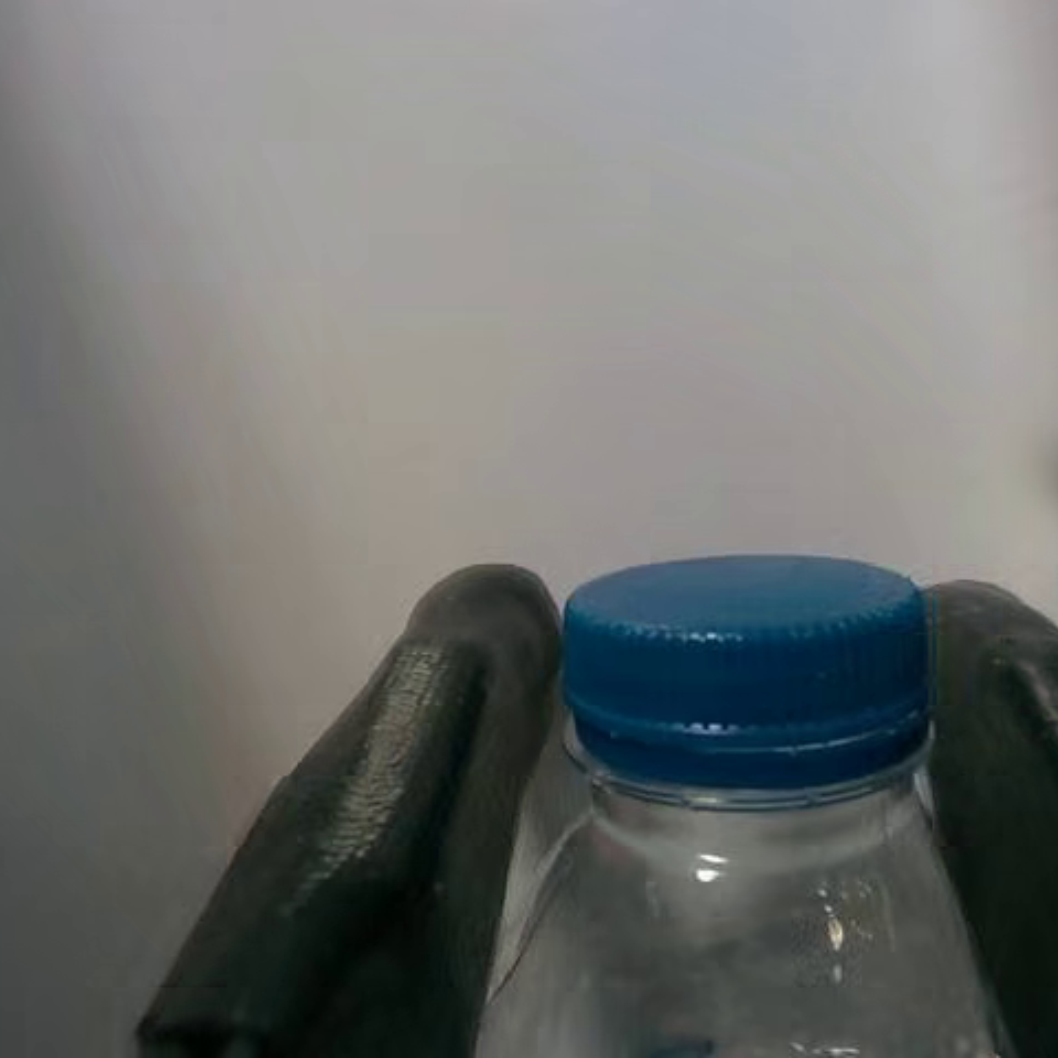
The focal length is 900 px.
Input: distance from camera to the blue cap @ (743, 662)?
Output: 6.9 cm, roughly.
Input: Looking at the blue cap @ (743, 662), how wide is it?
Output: It measures about 3.1 cm.
